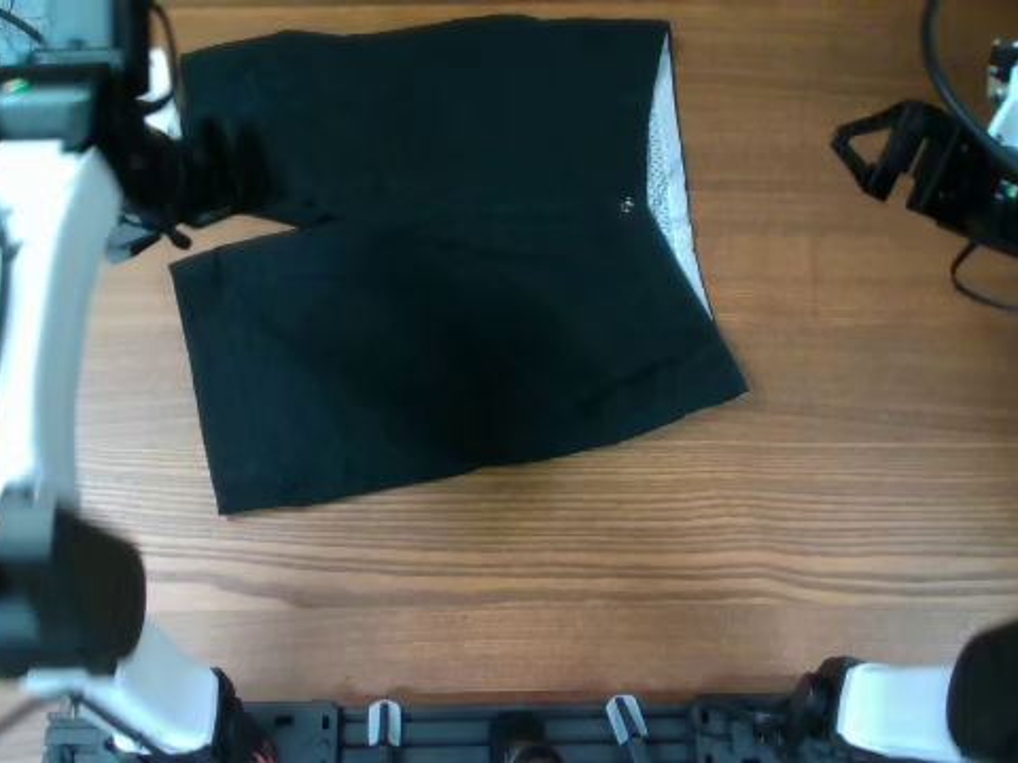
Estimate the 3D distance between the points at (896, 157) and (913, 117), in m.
0.03
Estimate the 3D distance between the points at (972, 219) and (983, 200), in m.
0.02
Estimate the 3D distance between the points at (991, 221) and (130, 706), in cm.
61.5
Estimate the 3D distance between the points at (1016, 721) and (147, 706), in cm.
47.0
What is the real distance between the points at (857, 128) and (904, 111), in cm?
5.2
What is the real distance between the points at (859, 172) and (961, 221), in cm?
7.4
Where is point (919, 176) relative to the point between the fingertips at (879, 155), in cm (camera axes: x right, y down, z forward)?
4.1, 1.1, 2.2
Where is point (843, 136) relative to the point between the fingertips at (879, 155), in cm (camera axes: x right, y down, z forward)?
-4.0, -0.5, -3.5
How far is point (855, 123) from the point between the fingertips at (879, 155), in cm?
5.9
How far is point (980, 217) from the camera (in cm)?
62.6
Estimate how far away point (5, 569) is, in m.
0.47
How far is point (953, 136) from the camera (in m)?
0.62
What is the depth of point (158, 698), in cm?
59.6
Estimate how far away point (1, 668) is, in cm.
49.1
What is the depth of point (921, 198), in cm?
63.1
